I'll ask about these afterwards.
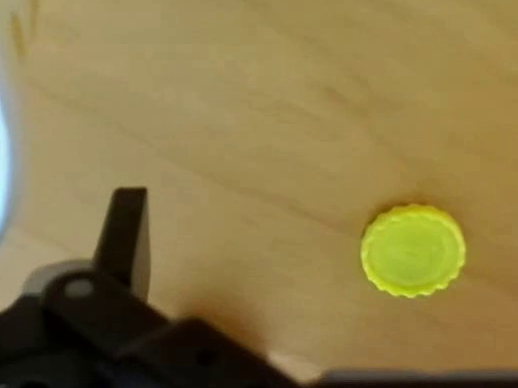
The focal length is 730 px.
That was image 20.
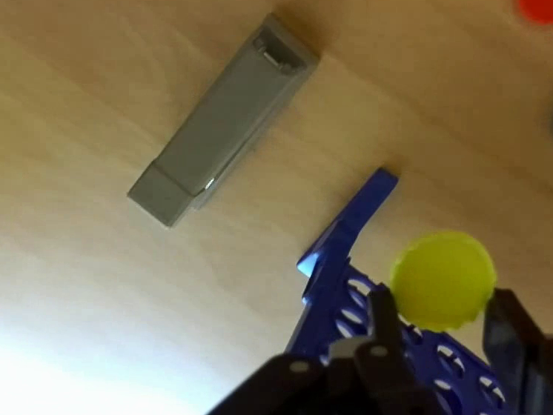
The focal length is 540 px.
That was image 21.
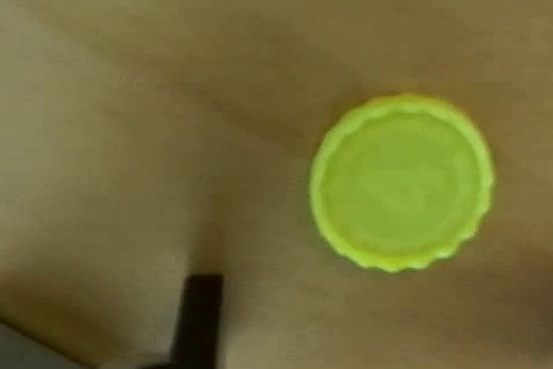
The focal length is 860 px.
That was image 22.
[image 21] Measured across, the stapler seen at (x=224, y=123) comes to 3.8 cm.
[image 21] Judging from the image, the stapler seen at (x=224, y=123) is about 13.8 cm long.
